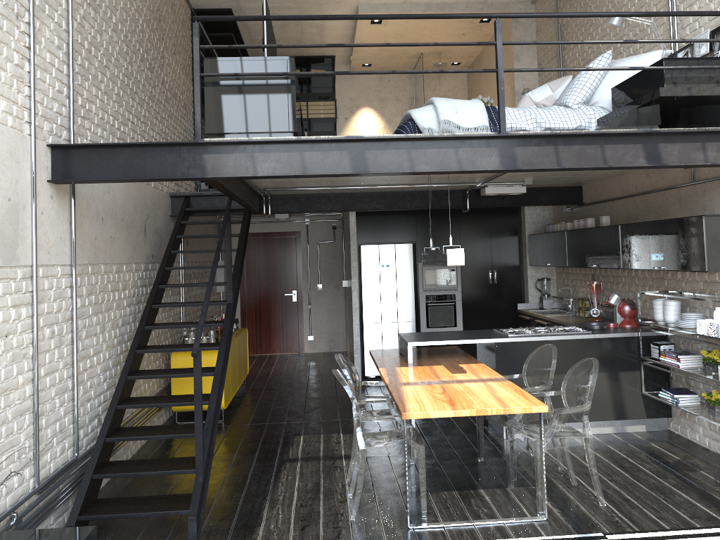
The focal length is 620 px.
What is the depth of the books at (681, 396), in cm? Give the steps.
Edge pixels: (659, 392), (699, 395)
Physical size ≈ 34.0 cm
Size in the image = √((699 - 659)² + (395 - 392)²) = 40 px
Depth = focal length × physical size / size in the image = 620 × 34.0 / 40 = 527.0 cm
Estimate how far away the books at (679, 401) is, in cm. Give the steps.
Edge pixels: (659, 397), (699, 398)
Physical size ≈ 34.6 cm
Size in the image = √((699 - 659)² + (398 - 397)²) = 40 px
Depth = focal length × physical size / size in the image = 620 × 34.6 / 40 = 536.3 cm
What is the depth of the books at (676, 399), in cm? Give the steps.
Edge pixels: (659, 397), (699, 400)
Physical size ≈ 34.5 cm
Size in the image = √((699 - 659)² + (400 - 397)²) = 40 px
Depth = focal length × physical size / size in the image = 620 × 34.5 / 40 = 534.8 cm
